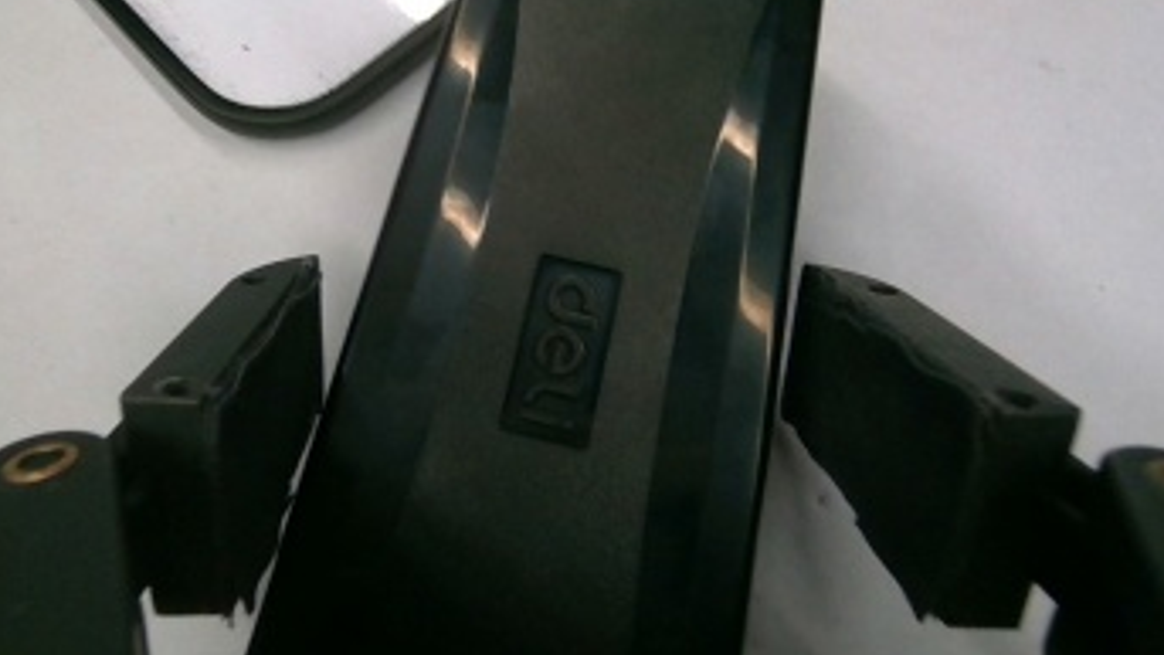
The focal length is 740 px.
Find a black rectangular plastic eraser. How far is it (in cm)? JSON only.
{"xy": [524, 524], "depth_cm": 8.0}
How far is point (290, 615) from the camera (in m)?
0.069
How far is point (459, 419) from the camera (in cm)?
8.3
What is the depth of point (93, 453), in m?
0.061
